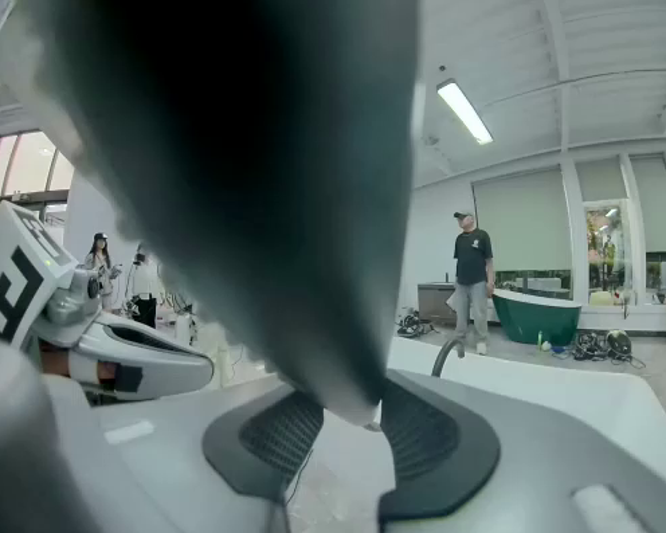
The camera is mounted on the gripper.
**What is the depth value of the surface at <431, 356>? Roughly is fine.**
102 centimeters

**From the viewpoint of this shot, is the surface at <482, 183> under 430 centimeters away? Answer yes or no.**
yes

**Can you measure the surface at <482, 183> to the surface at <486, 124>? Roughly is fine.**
122 centimeters

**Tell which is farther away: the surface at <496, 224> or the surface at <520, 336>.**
the surface at <496, 224>

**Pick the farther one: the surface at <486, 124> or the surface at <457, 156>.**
the surface at <457, 156>

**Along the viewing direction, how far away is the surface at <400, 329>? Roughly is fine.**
280 centimeters

